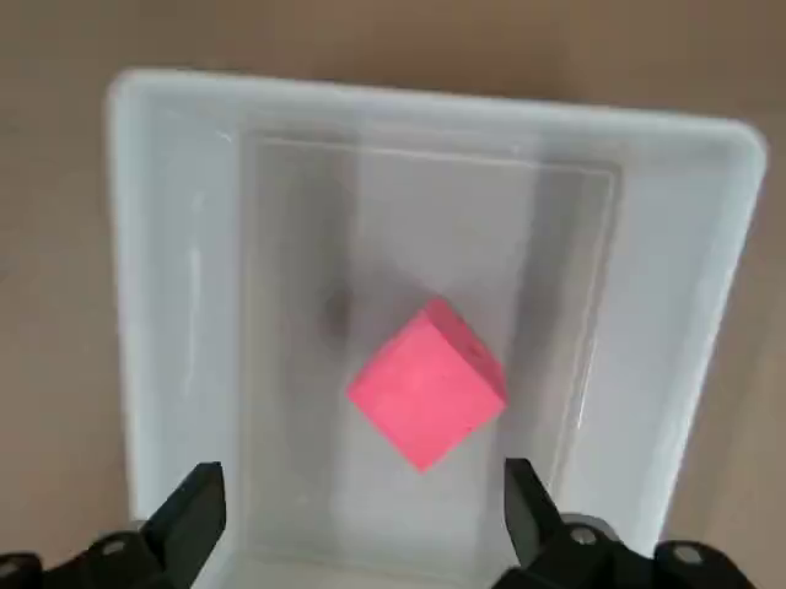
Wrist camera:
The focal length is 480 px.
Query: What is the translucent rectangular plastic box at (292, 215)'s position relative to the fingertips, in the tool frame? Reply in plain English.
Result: 0.052 meters to the left, 0.088 meters up and 0.137 meters forward, relative to the hand.
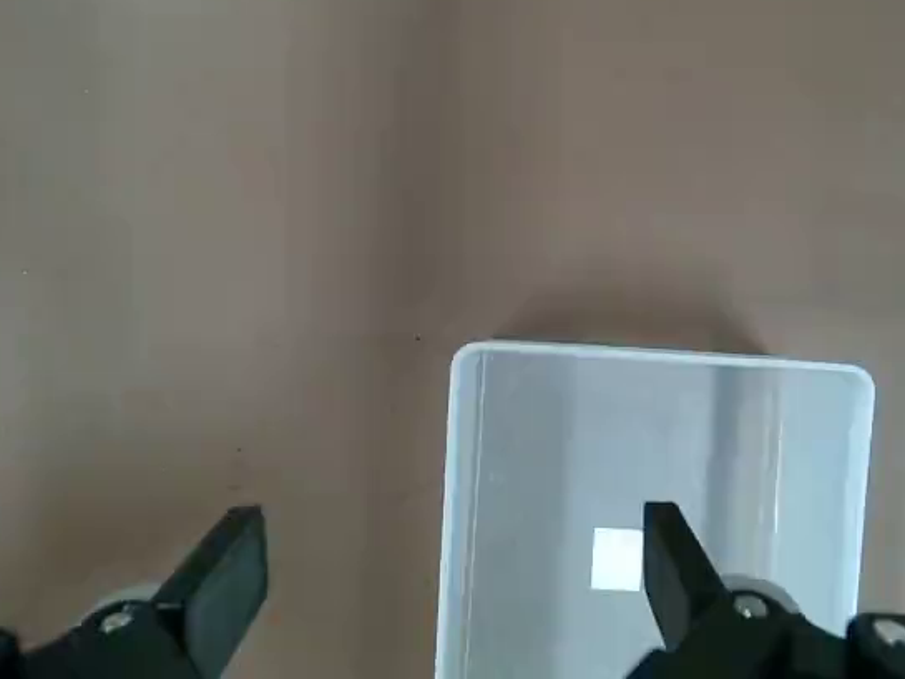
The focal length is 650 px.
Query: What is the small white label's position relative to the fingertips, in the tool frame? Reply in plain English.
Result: 0.095 meters to the right, 0.170 meters down and 0.288 meters forward, relative to the hand.
